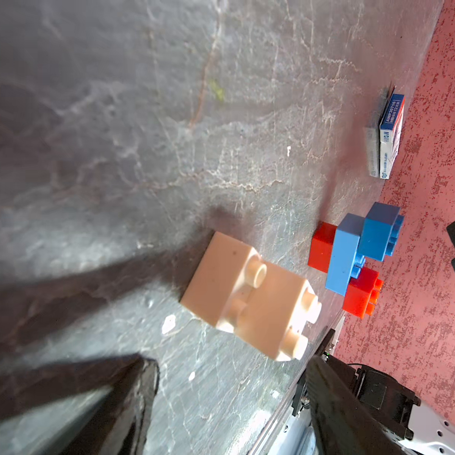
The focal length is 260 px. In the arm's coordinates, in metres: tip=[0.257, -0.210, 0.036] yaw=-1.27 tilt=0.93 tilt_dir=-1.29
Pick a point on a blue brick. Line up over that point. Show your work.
Blue brick: pixel (349, 231)
Spot straight below the gripper: (180, 334)
Gap right in the picture ≈ 0.159 m
Gap up in the picture ≈ -0.013 m, after correcting for the viewing angle (in raw pixels, the point is above the landing spot)
Picture right, in the arm's axes = (cos(yaw), sin(yaw)) = (cos(-1.27), sin(-1.27)) = (0.296, -0.955)
Picture up, in the arm's axes = (-sin(yaw), cos(yaw)) = (0.955, 0.296)
Move = gap right * picture right + gap up * picture up = 0.159 * (0.296, -0.955) + (-0.013) * (0.955, 0.296) = (0.035, -0.156) m
Target = tip + move = (0.257, -0.210) + (0.035, -0.156) = (0.292, -0.366) m
Distance to move = sqrt(0.035^2 + (-0.156)^2) = 0.160 m
Lined up before moving (within 0.02 m)? 0.160 >= 0.02, so no
